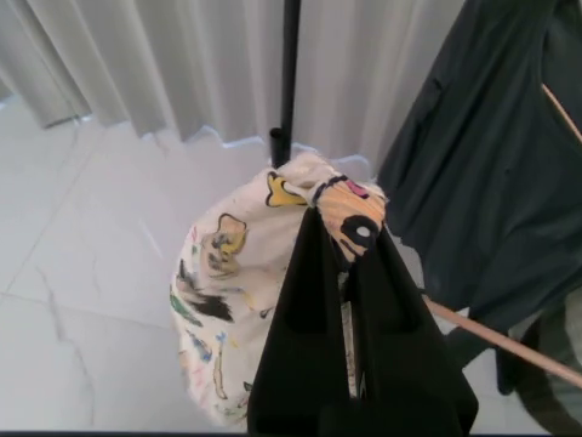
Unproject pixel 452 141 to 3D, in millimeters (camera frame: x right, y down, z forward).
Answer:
(287, -136, 687)

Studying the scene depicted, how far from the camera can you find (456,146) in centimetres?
69.8

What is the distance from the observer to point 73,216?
1436mm

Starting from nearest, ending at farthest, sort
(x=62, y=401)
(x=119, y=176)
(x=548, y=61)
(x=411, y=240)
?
(x=548, y=61) → (x=411, y=240) → (x=62, y=401) → (x=119, y=176)

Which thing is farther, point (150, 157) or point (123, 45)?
point (150, 157)

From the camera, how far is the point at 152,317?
126.2cm

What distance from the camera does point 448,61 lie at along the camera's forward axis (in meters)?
0.608

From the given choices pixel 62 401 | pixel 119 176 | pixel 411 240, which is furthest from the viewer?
pixel 119 176

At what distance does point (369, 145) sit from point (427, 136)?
2.558 feet

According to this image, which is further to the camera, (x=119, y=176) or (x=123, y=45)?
(x=119, y=176)

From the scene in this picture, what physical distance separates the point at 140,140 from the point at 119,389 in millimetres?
941

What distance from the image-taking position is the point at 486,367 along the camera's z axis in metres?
1.200

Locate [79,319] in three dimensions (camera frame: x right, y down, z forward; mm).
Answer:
(-664, 319, 1251)

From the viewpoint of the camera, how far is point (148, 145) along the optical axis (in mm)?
1600

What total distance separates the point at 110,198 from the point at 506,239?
1.323 metres

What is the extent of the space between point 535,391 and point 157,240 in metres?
1.267

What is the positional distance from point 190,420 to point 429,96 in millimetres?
1041

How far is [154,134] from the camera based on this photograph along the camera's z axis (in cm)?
162.4

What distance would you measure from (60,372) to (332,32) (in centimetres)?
127.7

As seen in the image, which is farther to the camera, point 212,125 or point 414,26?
point 212,125

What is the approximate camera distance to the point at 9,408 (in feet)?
3.671

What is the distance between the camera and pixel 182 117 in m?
1.523

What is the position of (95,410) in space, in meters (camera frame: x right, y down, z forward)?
(-0.552, 0.544, 1.118)
